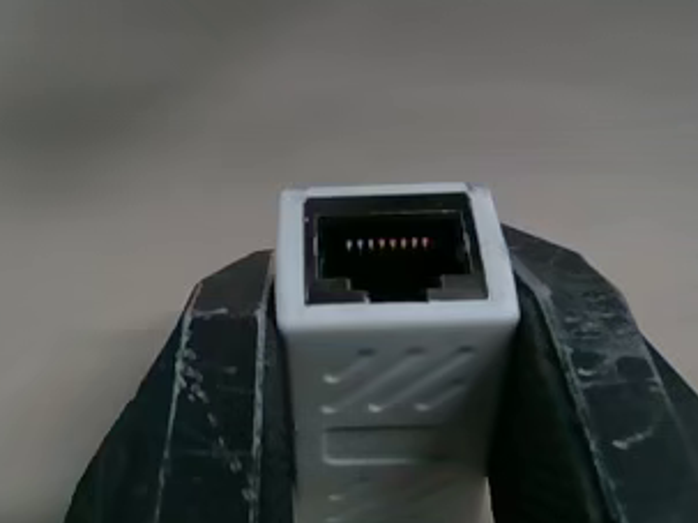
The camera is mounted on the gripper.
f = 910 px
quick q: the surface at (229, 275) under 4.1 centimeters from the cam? no
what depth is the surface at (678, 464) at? The scene depth at the surface at (678, 464) is 6.4 centimeters.
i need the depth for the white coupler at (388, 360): The white coupler at (388, 360) appears at a camera distance of 8.0 centimeters.
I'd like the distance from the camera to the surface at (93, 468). From the lens, the surface at (93, 468) is about 6.5 centimeters away.
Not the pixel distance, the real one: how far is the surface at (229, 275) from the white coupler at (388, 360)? The direct distance between the surface at (229, 275) and the white coupler at (388, 360) works out to 1.7 centimeters.
